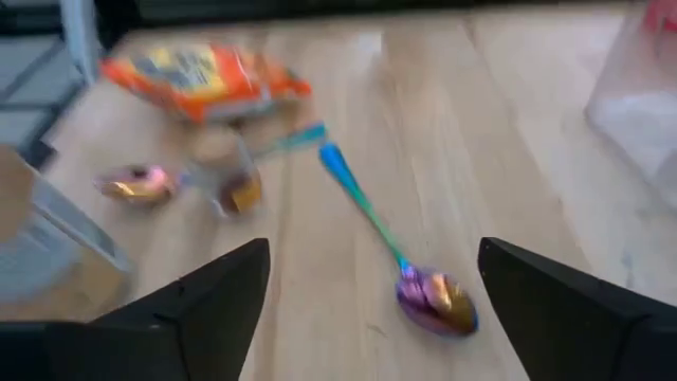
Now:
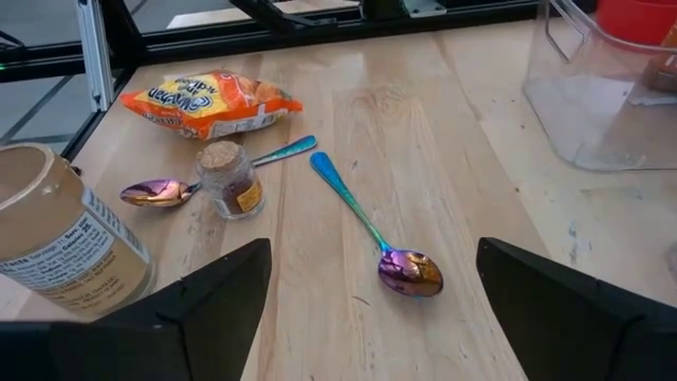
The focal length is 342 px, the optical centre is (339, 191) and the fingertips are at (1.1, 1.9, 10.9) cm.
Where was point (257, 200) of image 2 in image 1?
[256, 200]
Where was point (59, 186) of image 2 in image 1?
out of view
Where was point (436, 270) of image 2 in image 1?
[469, 303]
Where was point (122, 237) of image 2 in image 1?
[87, 241]
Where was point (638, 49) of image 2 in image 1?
out of view
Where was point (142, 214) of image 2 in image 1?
[122, 209]
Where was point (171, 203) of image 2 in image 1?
[157, 198]
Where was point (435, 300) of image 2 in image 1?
[467, 342]
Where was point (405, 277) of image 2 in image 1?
[431, 308]
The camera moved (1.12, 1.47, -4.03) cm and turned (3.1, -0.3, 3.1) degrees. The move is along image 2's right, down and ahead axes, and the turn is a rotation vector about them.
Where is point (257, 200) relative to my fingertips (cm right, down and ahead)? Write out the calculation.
Same point in image 1: (256, 200)
Lens distortion: small
Corrected for the turn = (256, 200) rotated by (-3.1, 0.3, -3.1) degrees = (259, 223)
Parallax in y = 223 − 200 = 23 px
Pixels from centre = 223 − 191 = 32 px
Depth = (focal length × move down − pixels from centre × move ahead) ÷ parallax = (342 × 1.47 − 32 × (-4.03)) ÷ 23 = (502.74 − (-128.96)) ÷ 23 = 631.7 ÷ 23 = 27.5 cm
Right of the camera = (x − centre x) × depth ÷ focal length = (257 − 339) × 27.5 ÷ 342 = -6.6 cm
Down from the camera = (y − centre y) × depth ÷ focal length = (200 − 191) × 27.5 ÷ 342 = 0.7 cm
From the fingertips = (right, down, depth) − fingertips = (-6.6, 0.7, 27.5) − (1.1, 1.9, 10.9) = (-7.7, -1.2, 16.6) cm
Between the fingers? no
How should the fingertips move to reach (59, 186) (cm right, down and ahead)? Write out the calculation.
Same point in image 1: out of view, so can't triangulate
Estimated depth ≈ 17.2 cm
Right of the camera ≈ -14.3 cm
Down from the camera ≈ -0.2 cm
From the fingertips = (right, down, depth) − fingertips = (-14.3, -0.2, 17.2) − (1.1, 1.9, 10.9) = (-15.4, -2.1, 6.3) cm
Between the fingers? no
